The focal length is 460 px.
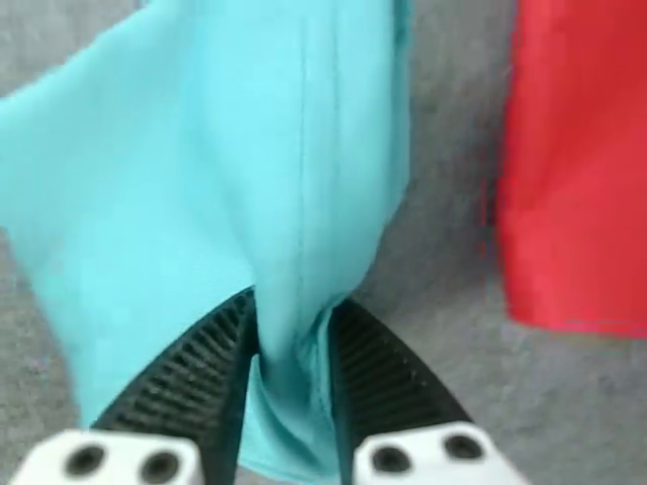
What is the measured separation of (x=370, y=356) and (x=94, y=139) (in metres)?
0.129

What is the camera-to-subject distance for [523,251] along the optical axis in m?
0.162

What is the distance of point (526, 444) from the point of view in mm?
196

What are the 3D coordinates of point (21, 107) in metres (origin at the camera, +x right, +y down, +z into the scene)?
(-0.105, -0.047, 0.164)

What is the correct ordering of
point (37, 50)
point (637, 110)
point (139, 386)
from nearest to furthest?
point (139, 386) → point (637, 110) → point (37, 50)

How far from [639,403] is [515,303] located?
0.079 m

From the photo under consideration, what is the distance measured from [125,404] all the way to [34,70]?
0.519ft

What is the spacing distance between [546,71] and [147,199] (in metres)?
0.147

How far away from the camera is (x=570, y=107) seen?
0.504ft

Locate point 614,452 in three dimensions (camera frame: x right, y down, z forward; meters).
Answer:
(0.125, 0.090, 0.193)

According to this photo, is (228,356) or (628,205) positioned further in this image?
(628,205)

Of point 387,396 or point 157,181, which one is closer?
point 387,396

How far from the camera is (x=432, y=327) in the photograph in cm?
19.0

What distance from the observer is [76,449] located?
0.074m

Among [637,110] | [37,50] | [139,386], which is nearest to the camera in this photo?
[139,386]

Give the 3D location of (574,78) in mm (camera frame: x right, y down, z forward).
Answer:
(84, -53, 151)

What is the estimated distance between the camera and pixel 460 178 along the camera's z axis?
0.176m

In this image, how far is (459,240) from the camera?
0.181m

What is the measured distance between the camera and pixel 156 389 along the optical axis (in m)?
0.091

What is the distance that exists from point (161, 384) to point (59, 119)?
4.70 inches

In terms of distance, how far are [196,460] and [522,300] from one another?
0.128 metres

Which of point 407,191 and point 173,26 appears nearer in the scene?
point 173,26

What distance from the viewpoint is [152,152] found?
167 mm
